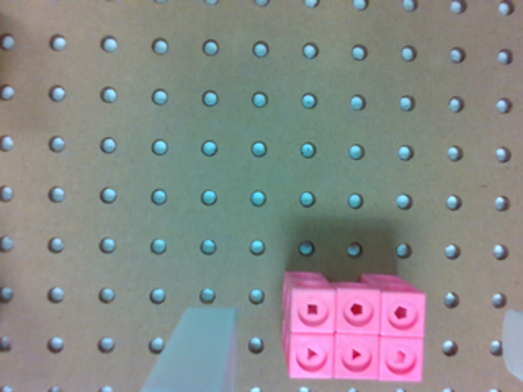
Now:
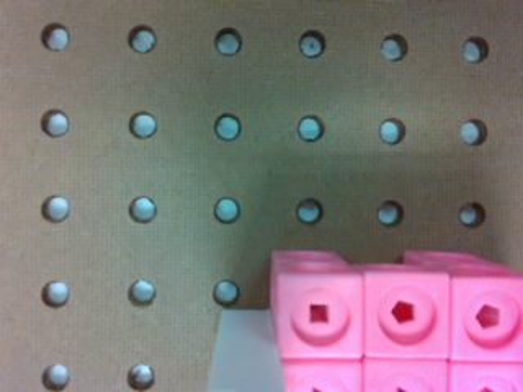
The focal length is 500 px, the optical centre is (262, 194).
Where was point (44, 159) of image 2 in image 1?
[152, 217]
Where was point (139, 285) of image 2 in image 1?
[205, 291]
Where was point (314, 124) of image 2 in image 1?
[309, 196]
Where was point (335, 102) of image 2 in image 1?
[322, 184]
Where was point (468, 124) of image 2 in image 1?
[401, 196]
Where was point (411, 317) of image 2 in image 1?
[360, 312]
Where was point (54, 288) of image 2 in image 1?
[156, 292]
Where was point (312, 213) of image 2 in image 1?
[308, 248]
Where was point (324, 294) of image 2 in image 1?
[315, 299]
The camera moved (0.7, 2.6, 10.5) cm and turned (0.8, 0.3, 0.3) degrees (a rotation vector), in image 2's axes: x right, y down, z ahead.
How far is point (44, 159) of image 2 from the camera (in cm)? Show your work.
Same point in image 1: (152, 217)
Lens distortion: small
Corrected for the turn = (152, 217) rotated by (-0.8, -0.3, -0.3) degrees = (149, 225)
Shift in x = 149 − 44 = 105 px
Pixels from centre = 149 − 262 = -113 px
Depth = (focal length × move right − pixels from centre × move ahead) ÷ shift = (500 × 0.7 − (-113) × 10.5) ÷ 105 = (350 − (-1186.5)) ÷ 105 = 1536.5 ÷ 105 = 14.6 cm
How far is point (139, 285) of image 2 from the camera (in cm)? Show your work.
Same point in image 1: (205, 291)
Lens distortion: small
Corrected for the turn = (205, 291) rotated by (-0.8, -0.3, -0.3) degrees = (203, 299)
Shift in x = 203 − 139 = 64 px
Pixels from centre = 203 − 262 = -59 px
Depth = (focal length × move right − pixels from centre × move ahead) ÷ shift = (500 × 0.7 − (-59) × 10.5) ÷ 64 = (350 − (-619.5)) ÷ 64 = 969.5 ÷ 64 = 15.1 cm
